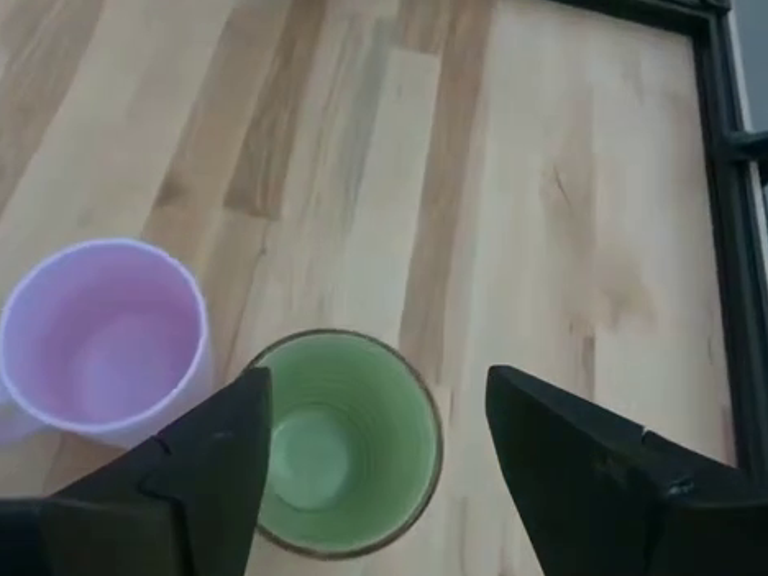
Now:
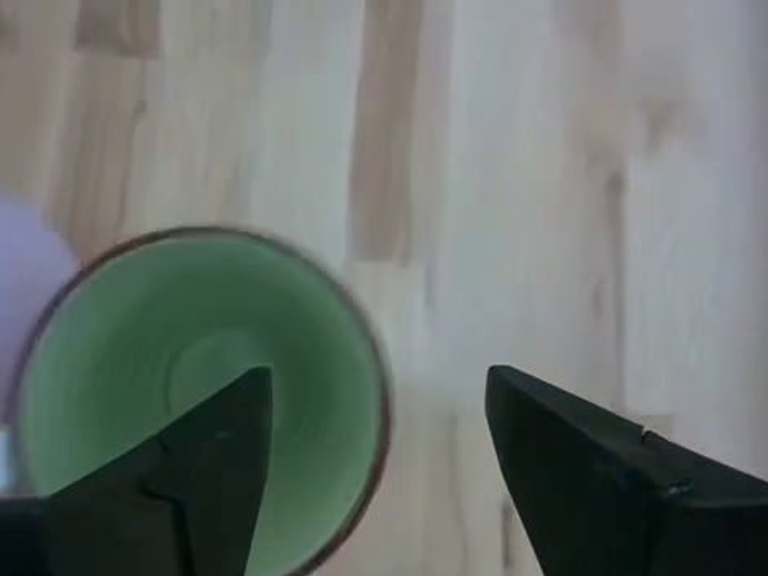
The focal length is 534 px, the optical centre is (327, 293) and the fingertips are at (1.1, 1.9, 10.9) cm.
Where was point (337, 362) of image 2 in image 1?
[408, 429]
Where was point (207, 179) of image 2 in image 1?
[301, 309]
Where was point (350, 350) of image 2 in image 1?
[417, 419]
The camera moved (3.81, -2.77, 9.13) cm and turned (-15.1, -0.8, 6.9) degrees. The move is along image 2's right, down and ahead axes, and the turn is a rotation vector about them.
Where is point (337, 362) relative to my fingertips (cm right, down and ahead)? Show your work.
Match in image 1: (408, 429)
Lens distortion: small
Without the rotation = (408, 429) rotated by (15.1, 0.8, -6.9) degrees = (420, 275)
Disparity in y = 275 − 362 = -87 px
Pixels from centre = 275 − 293 = -18 px
Depth = (focal length × move down − pixels from centre × move ahead) ÷ disparity = (534 × (-2.77) − (-18) × 9.13) ÷ (-87) = (-1479.18 − (-164.34)) ÷ (-87) = -1314.84 ÷ (-87) = 15.1 cm
Right of the camera = (x − centre x) × depth ÷ focal length = (337 − 327) × 15.1 ÷ 534 = 0.3 cm
Down from the camera = (y − centre y) × depth ÷ focal length = (362 − 293) × 15.1 ÷ 534 = 2.0 cm
Offset = (right, down, depth) − fingertips = (0.3, 2.0, 15.1) − (1.1, 1.9, 10.9) = (-0.8, 0.1, 4.2) cm
Between the fingers? no
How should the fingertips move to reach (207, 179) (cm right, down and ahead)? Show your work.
Match in image 1: (301, 309)
Lens distortion: small
Without the rotation = (301, 309) rotated by (15.1, 0.8, -6.9) degrees = (301, 169)
Disparity in x = 301 − 207 = 94 px
Pixels from centre = 301 − 327 = -26 px
Depth = (focal length × move right − pixels from centre × move ahead) ÷ disparity = (534 × 3.81 − (-26) × 9.13) ÷ 94 = (2034.54 − (-237.38)) ÷ 94 = 2271.92 ÷ 94 = 24.2 cm
Right of the camera = (x − centre x) × depth ÷ focal length = (207 − 327) × 24.2 ÷ 534 = -5.4 cm
Down from the camera = (y − centre y) × depth ÷ focal length = (179 − 293) × 24.2 ÷ 534 = -5.2 cm
Offset = (right, down, depth) − fingertips = (-5.4, -5.2, 24.2) − (1.1, 1.9, 10.9) = (-6.5, -7.1, 13.3) cm
Between the fingers? no
